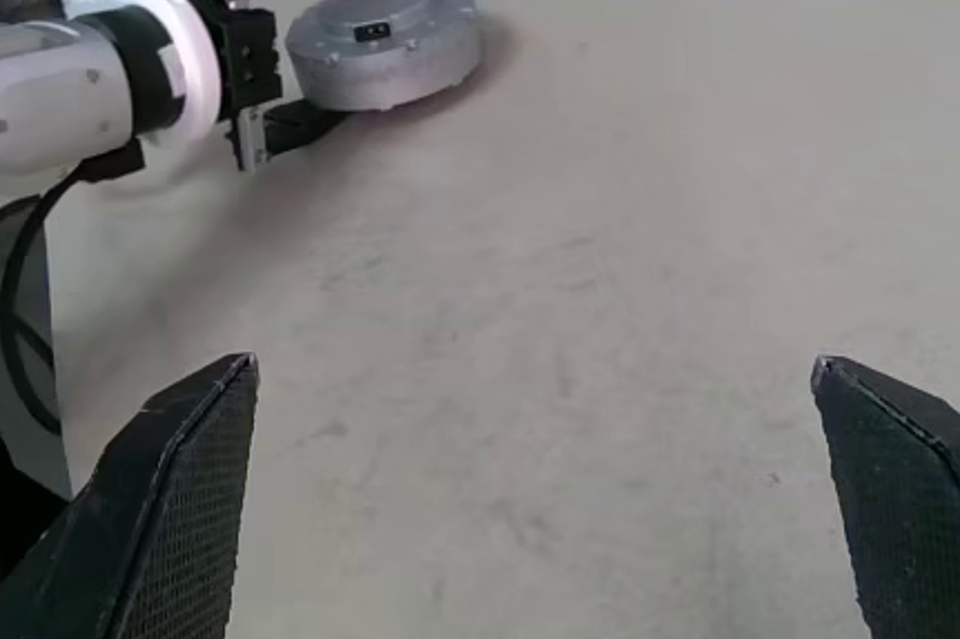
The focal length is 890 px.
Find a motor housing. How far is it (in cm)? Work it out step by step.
Location: (386, 45)
Edges: (294, 72), (478, 11)
Apparent size = sqrt((478 - 294)^2 + (72 - 11)^2) = 194 px
Actual size ≈ 8.4 cm
Depth = focal length * actual size / apparent size = 890 * 8.4 / 194 = 38.5 cm
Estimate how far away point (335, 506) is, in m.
0.244
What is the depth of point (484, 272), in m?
0.302
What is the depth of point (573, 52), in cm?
39.9
